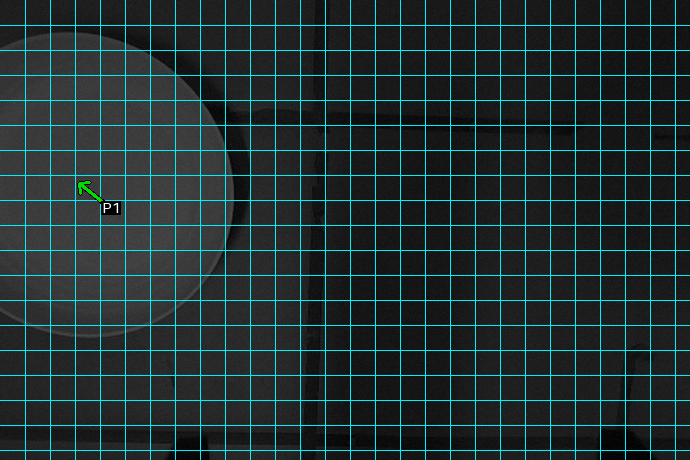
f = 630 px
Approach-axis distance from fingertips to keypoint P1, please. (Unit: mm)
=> 287 millimeters
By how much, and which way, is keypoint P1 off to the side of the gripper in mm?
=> Left 202 millimeters
